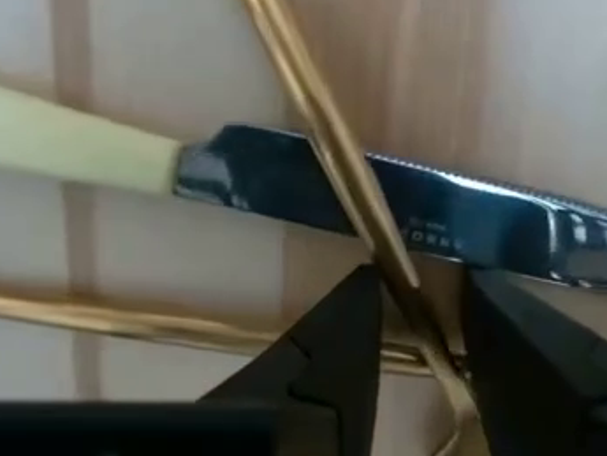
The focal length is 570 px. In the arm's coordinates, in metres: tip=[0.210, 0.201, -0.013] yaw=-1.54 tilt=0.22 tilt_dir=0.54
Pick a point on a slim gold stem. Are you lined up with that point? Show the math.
Slim gold stem: at (400, 268)
Spot straight below the gripper: (426, 287)
Error right in the image ≈ -0.005 m
Error up in the image ≈ 0.007 m
Image right, in the arm's axes = (cos(yaw), sin(yaw)) = (cos(-1.54), sin(-1.54)) = (0.031, -1.000)
Image up, in the arm's axes = (-sin(yaw), cos(yaw)) = (1.000, 0.031)
Move = error right × image right + error up × image up = -0.005 × (0.031, -1.000) + 0.007 × (1.000, 0.031) = (0.007, 0.005) m
Goal = tip + move = (0.210, 0.201) + (0.007, 0.005) = (0.217, 0.206) m
Distance to move = √(0.007² + 0.005²) = 0.009 m
Lined up (within 0.02 m)? 0.009 < 0.02, so yes
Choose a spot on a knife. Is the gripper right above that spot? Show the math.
Knife: at (470, 231)
Spot straight below the gripper: (426, 287)
Error right in the image ≈ 0.006 m
Error up in the image ≈ 0.014 m
Image right, in the arm's axes = (cos(yaw), sin(yaw)) = (cos(-1.54), sin(-1.54)) = (0.031, -1.000)
Image up, in the arm's axes = (-sin(yaw), cos(yaw)) = (1.000, 0.031)
Move = error right × image right + error up × image up = 0.006 × (0.031, -1.000) + 0.014 × (1.000, 0.031) = (0.014, -0.006) m
Goal = tip + move = (0.210, 0.201) + (0.014, -0.006) = (0.224, 0.195) m
Distance to move = √(0.014² + (-0.006)²) = 0.015 m
Lined up (within 0.02 m)? 0.015 < 0.02, so yes
